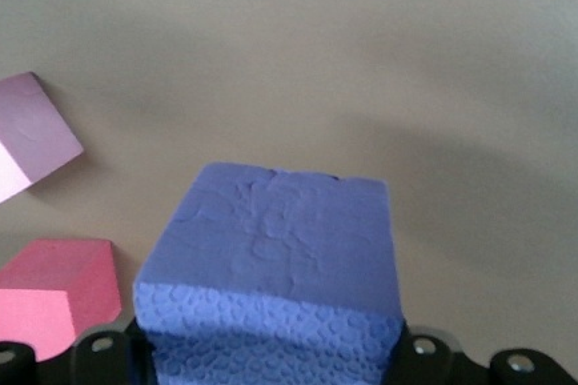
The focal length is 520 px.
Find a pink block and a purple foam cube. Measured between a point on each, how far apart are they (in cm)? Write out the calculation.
Pink block: at (55, 289), depth ≈ 31.5 cm
Purple foam cube: at (268, 292), depth ≈ 11.5 cm
Gap in the image plane ≈ 16.1 cm
Depth gap = 31.5 - 11.5 = 20.0 cm
Distance = √(gap in the image plane² + depth gap²) = √(16.1² + 20.0²) = 25.7 cm
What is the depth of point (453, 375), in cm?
10.8
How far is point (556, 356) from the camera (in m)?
0.361
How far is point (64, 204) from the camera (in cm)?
36.5
